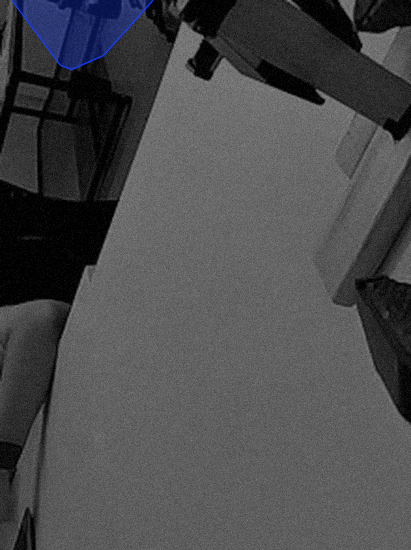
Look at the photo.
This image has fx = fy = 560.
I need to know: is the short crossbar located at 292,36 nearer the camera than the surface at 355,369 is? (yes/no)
yes
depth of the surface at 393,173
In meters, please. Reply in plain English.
The depth of the surface at 393,173 is 0.267 m.
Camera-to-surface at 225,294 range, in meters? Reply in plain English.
The surface at 225,294 sits 0.482 m from the camera.
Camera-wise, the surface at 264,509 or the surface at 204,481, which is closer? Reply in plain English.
Of the surface at 264,509 and the surface at 204,481, the camera is closer to the surface at 264,509.
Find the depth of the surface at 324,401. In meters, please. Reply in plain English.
The camera sees the surface at 324,401 at a depth of 0.343 m.
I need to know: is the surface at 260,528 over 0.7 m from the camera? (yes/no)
no
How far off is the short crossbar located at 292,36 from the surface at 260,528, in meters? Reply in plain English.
A straight line from the surface at 260,528 to the short crossbar located at 292,36 would be 0.310 m long.
